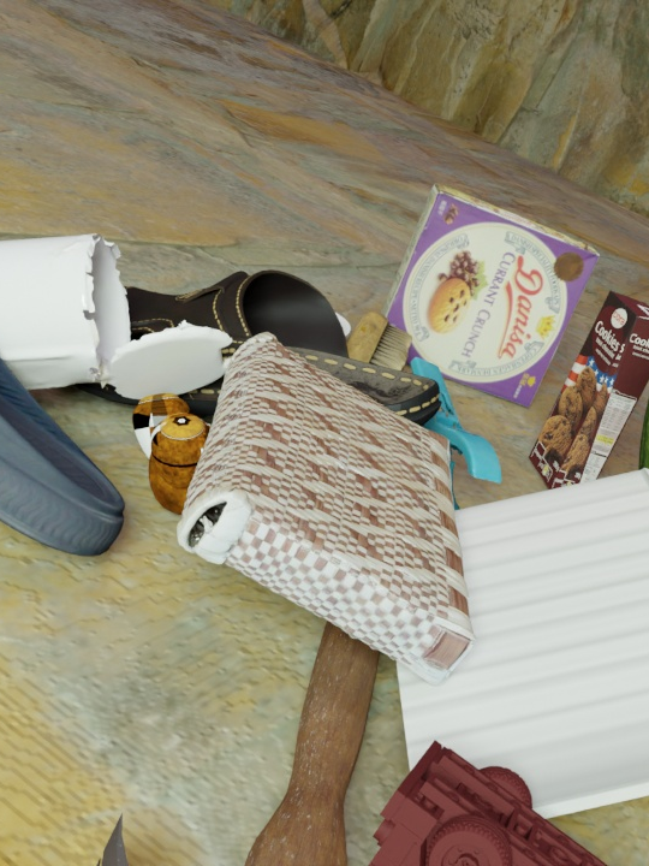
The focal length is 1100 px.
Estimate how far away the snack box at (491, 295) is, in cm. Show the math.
Edges: (402, 264), (564, 329)
Real size ≈ 14.6 cm
Size in the image = √((564 - 402)² + (329 - 264)²) = 175 px
Depth = focal length · real size / size in the image = 1100 · 14.6 / 175 = 91.8 cm
